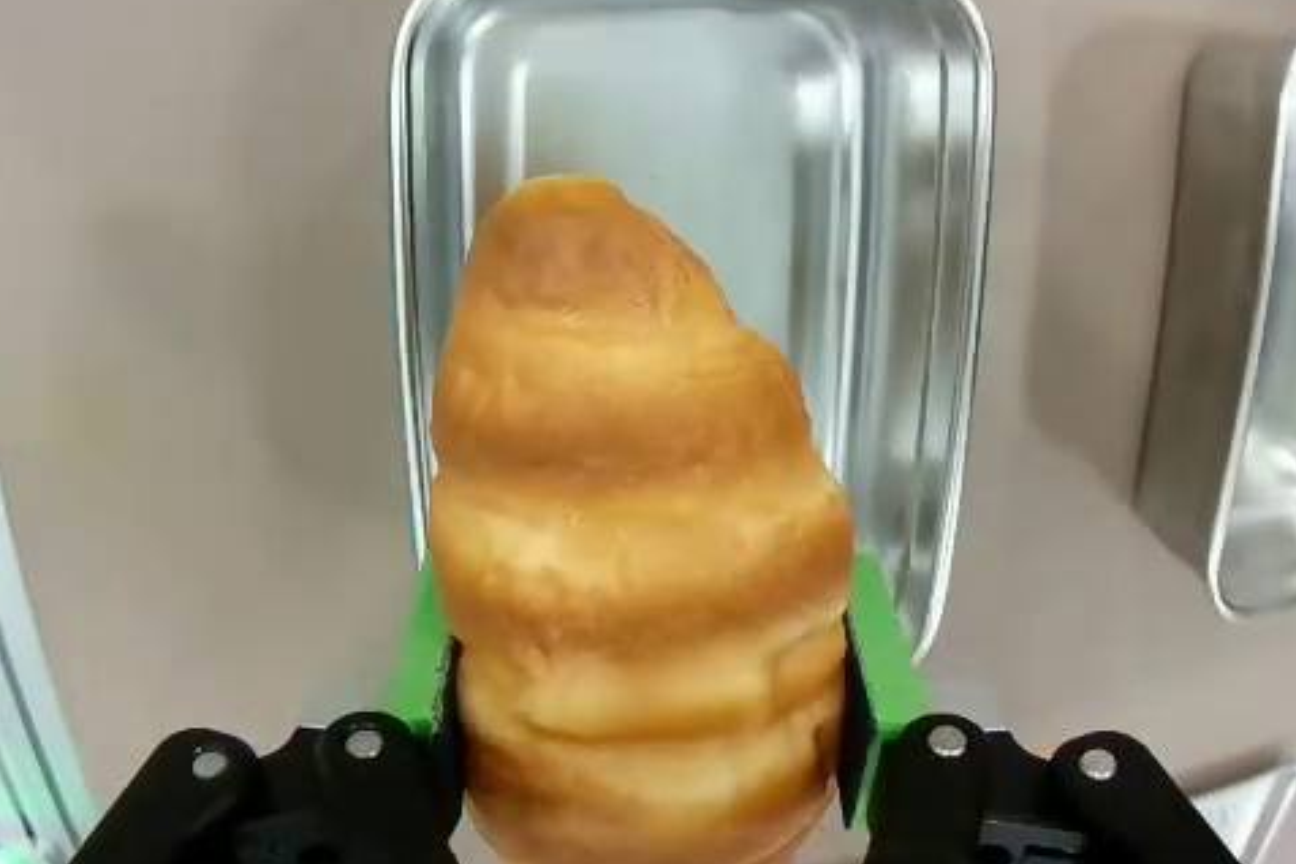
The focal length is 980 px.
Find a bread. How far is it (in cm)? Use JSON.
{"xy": [639, 533], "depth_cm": 10.3}
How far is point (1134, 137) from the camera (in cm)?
27.3
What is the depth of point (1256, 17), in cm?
27.0
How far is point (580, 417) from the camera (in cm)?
10.3
